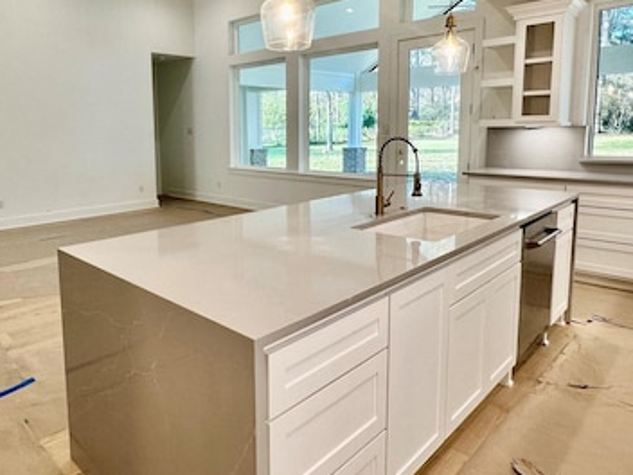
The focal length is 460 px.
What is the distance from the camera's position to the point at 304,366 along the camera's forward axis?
115 centimetres

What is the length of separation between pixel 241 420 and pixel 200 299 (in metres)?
0.30

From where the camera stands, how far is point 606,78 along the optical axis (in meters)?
4.33

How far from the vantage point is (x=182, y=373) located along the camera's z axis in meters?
1.19

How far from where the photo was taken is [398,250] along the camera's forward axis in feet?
5.54

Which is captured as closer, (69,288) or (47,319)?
(69,288)

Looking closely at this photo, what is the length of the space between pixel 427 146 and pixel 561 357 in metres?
3.03

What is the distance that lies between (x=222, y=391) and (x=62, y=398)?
1.58m

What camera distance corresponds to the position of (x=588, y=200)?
4026 millimetres

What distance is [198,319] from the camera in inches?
43.2

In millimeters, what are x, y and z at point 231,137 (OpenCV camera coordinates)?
(-1431, -1641, 7139)

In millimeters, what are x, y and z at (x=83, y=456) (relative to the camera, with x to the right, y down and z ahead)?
(-901, 821, 1737)

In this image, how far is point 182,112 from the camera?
7.79 m

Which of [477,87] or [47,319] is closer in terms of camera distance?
[47,319]

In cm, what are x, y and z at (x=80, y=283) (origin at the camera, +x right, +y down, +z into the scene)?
(-83, 15, 151)

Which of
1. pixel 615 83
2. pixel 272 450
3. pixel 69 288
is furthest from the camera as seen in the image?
pixel 615 83

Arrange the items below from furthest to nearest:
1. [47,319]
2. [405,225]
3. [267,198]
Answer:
[267,198], [47,319], [405,225]

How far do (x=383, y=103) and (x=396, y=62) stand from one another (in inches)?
19.3

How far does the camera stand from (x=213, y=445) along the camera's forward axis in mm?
1153

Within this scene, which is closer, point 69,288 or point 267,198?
point 69,288

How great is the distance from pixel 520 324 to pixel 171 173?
7133mm

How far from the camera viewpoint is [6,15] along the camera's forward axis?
16.4 feet

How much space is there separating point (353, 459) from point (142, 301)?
0.73 metres
